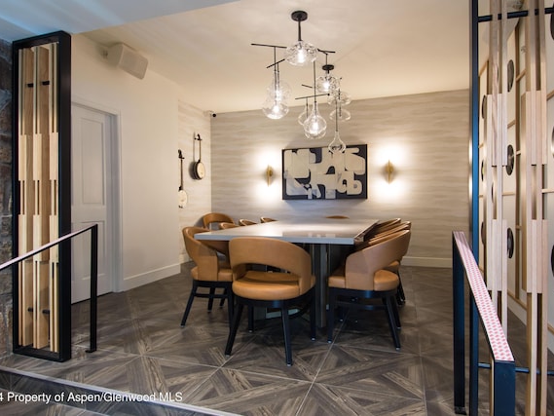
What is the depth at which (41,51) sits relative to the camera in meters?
2.52

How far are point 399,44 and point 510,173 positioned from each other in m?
1.82

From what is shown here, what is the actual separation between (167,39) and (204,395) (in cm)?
349

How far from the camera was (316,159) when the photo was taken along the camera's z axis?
6265mm

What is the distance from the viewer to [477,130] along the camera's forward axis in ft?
5.19

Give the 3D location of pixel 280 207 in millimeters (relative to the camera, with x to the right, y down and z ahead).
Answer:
(74, -18, 6574)

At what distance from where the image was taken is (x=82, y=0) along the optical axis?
2055 millimetres

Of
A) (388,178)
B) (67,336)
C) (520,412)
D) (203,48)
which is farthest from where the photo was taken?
(388,178)

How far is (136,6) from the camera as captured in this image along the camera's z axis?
213 cm

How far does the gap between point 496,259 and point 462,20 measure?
284cm

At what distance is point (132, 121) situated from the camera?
4470 millimetres

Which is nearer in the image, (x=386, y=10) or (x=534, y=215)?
(x=534, y=215)

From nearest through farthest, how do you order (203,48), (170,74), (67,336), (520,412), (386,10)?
(520,412)
(67,336)
(386,10)
(203,48)
(170,74)

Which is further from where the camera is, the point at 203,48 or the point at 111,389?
the point at 203,48

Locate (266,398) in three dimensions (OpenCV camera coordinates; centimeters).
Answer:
(-6, 104, 190)

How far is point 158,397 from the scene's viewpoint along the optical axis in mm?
1938

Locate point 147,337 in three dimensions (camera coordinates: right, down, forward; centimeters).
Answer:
(-103, 104, 280)

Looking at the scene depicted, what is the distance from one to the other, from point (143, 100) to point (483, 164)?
440 cm

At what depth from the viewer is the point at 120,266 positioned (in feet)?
14.0

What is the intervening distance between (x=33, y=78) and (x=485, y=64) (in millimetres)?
4696

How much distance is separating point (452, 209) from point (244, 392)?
4.85 meters

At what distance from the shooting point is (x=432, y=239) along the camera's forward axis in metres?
5.73

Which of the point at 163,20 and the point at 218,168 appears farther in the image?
the point at 218,168
